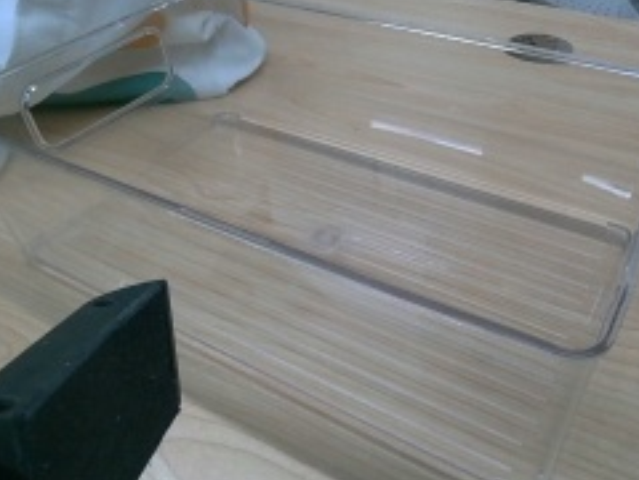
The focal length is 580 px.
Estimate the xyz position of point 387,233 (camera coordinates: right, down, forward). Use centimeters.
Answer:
(3.4, -0.3, 28.2)

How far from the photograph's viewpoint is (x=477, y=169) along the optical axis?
12.38 inches

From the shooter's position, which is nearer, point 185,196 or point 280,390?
point 280,390

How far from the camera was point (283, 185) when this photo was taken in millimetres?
319

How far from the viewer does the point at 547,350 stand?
12.8cm

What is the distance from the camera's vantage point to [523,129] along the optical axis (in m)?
0.343

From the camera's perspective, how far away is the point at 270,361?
230mm

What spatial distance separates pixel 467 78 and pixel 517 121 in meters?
0.065

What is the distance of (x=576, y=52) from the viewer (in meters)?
0.418

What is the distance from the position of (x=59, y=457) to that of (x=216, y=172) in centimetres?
28.0

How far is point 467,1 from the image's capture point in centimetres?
50.9

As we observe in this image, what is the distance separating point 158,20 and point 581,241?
0.902 ft

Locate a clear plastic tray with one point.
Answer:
(619,294)

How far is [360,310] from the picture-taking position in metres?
0.245

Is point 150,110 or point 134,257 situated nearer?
point 134,257

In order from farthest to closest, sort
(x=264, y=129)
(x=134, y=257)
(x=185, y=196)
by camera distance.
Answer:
(x=264, y=129)
(x=185, y=196)
(x=134, y=257)

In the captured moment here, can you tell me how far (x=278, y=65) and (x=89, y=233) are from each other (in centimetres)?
20.2

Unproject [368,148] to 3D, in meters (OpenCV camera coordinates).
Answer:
(0.030, -0.054, 0.341)
